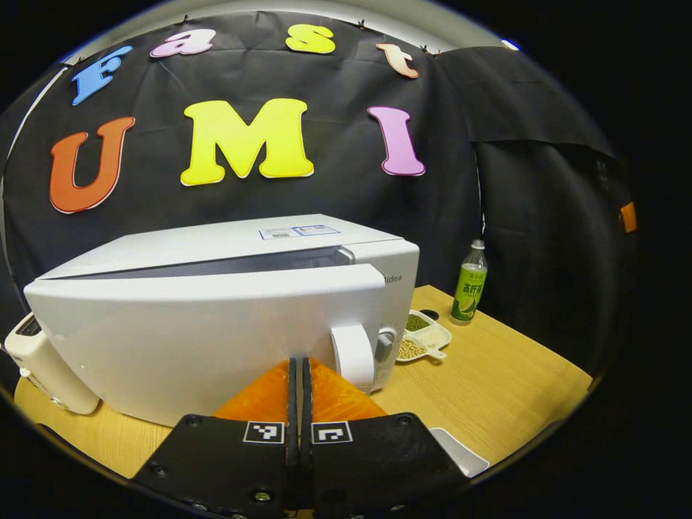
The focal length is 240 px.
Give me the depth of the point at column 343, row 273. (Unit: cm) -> 14.2 cm.
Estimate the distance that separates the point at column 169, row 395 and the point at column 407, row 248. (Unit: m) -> 0.242 m.
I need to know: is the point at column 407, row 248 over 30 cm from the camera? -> Nope.
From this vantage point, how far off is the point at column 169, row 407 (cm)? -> 11.1 cm.
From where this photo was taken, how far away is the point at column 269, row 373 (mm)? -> 113 mm.
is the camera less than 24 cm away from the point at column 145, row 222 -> Nope.
